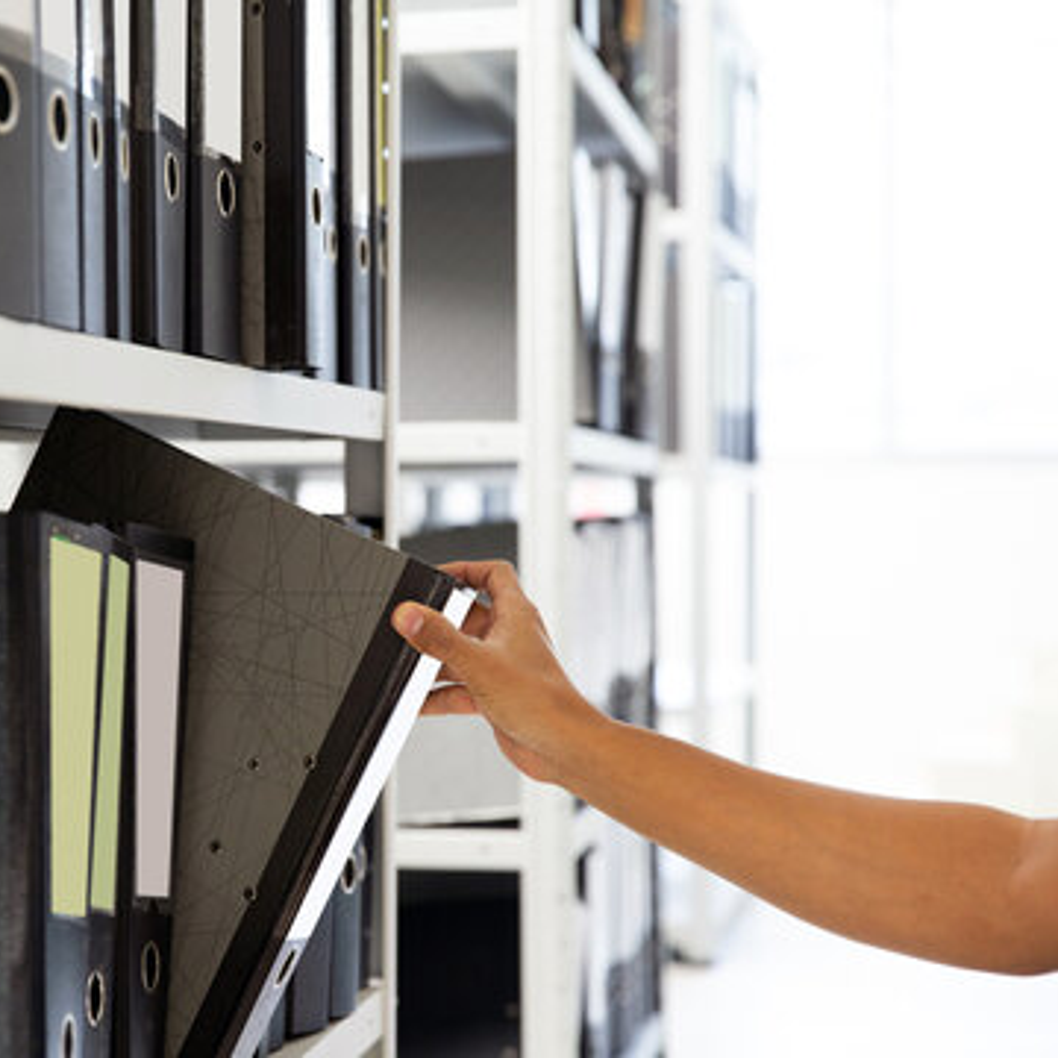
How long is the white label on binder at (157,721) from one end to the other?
0.18 m

